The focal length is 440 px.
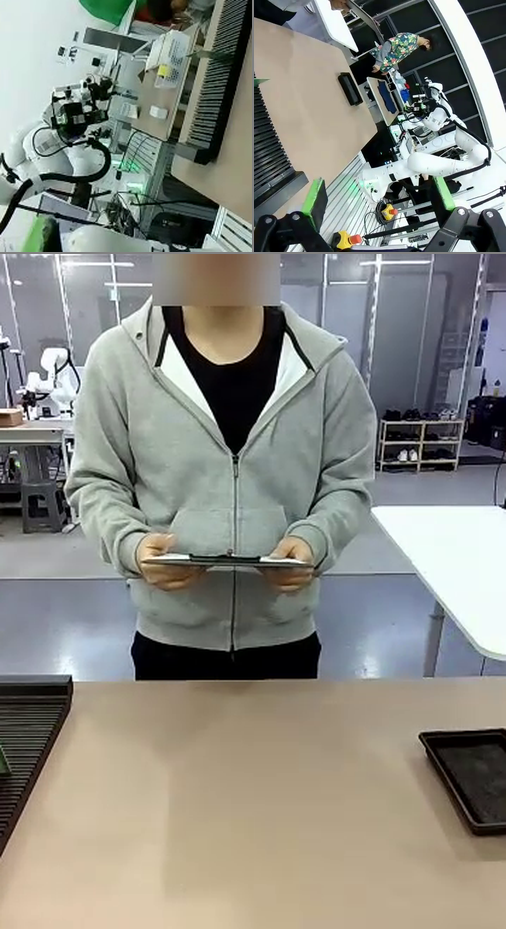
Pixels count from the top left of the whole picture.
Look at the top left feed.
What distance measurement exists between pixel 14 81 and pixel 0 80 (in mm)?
192

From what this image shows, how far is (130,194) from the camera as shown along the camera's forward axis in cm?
223.5

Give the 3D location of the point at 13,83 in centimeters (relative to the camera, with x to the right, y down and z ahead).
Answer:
(-146.0, -53.2, 548.9)

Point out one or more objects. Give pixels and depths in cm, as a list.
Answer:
- rack [218,59]: 100.3 cm

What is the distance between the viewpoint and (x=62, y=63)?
220.97 inches

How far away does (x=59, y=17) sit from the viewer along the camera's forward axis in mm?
5546

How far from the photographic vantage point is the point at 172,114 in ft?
6.75

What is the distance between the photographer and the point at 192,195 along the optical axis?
88.02 inches

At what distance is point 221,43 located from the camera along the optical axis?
102.7cm

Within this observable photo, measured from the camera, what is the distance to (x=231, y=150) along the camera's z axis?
2.800 ft

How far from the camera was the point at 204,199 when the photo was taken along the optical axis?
87.08 inches

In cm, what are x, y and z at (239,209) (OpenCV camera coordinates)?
(20.0, 15.1, 74.8)
